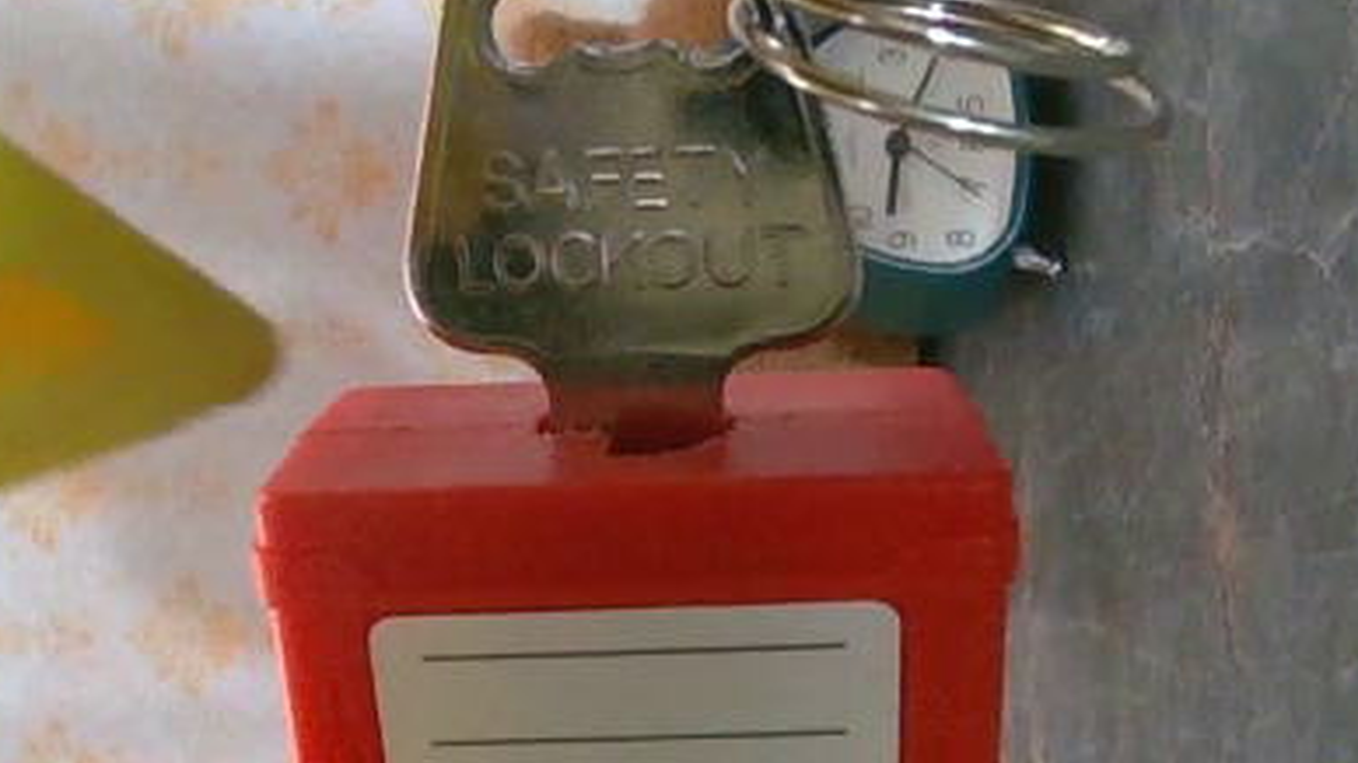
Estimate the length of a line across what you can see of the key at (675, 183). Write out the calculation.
Physical size ~ 2.3 cm
Opposite edges: (418, 183), (838, 183)
Size in pixels = 838 - 418 = 420 px
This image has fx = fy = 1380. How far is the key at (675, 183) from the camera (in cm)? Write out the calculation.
Depth = focal length * physical size / size in pixels = 1380 * 2.3 / 420 = 7.6 cm
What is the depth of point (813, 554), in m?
0.067
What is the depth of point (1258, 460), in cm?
27.8
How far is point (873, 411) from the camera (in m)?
0.078
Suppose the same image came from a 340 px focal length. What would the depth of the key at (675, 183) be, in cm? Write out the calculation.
Depth = focal length * physical size / size in pixels = 340 * 2.3 / 420 = 1.9 cm
